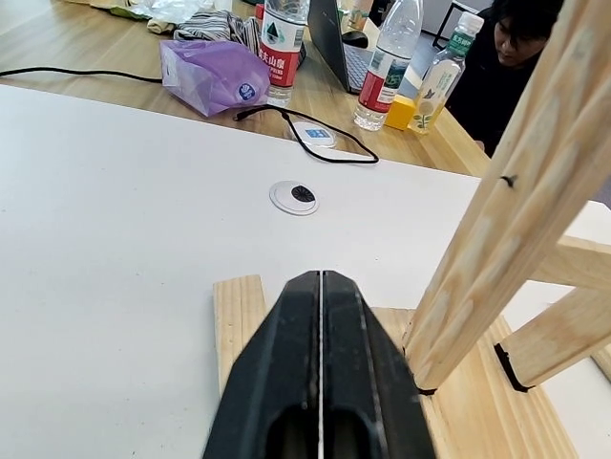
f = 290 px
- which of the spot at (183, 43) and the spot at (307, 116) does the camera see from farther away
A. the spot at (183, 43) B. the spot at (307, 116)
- B
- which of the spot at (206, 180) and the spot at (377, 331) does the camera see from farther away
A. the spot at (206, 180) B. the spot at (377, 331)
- A
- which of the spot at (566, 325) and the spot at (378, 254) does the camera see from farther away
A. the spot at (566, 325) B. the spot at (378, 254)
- B
